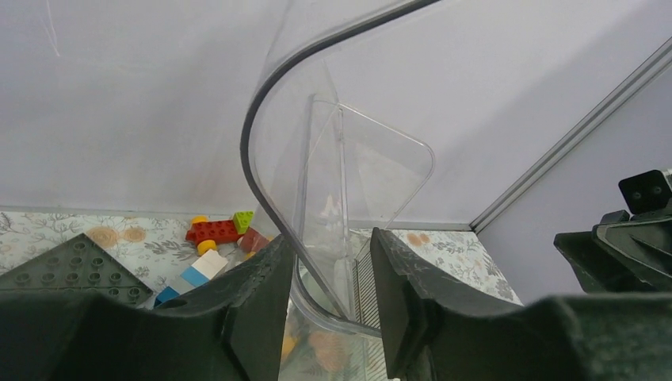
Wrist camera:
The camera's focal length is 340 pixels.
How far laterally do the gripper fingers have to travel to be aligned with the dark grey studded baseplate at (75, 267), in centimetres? Left: 32.5 cm.
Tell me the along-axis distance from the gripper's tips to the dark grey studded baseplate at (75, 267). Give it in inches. 4.6 in.
